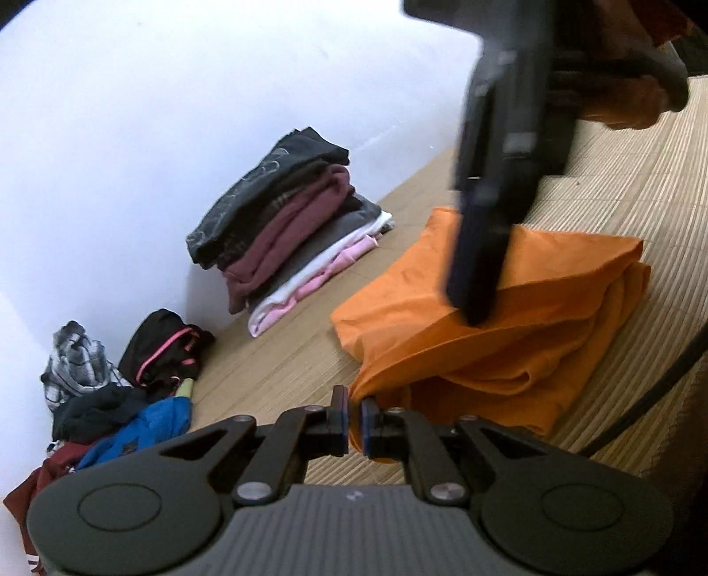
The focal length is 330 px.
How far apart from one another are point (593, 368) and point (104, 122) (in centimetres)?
112.0

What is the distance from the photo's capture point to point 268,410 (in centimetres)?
35.7

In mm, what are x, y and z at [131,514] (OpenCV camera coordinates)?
(-43, 39, 45)

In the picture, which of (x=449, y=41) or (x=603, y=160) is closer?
(x=603, y=160)

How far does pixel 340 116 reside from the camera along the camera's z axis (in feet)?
2.61

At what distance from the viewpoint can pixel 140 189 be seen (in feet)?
2.38

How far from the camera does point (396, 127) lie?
83.9 centimetres

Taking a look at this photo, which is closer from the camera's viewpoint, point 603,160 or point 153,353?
point 603,160

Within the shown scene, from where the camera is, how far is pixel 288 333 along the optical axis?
1.663ft

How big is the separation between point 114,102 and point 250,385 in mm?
889

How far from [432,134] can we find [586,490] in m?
1.02

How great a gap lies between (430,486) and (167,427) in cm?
53.1

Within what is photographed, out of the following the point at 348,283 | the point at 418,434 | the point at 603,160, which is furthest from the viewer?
the point at 348,283

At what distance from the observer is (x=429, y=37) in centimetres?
75.9

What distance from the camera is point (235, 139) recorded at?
754mm

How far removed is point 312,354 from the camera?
39.8 centimetres

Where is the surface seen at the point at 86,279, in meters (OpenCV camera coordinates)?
(-0.789, -0.100, 0.746)

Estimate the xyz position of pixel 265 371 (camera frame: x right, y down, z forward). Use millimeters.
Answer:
(-120, 82, 450)

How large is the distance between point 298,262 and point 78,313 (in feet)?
2.54

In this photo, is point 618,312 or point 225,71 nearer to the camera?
point 618,312

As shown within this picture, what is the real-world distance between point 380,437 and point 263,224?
513mm

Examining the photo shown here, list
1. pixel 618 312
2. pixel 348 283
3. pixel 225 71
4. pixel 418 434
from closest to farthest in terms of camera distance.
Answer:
1. pixel 418 434
2. pixel 618 312
3. pixel 348 283
4. pixel 225 71

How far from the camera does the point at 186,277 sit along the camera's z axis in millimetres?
831
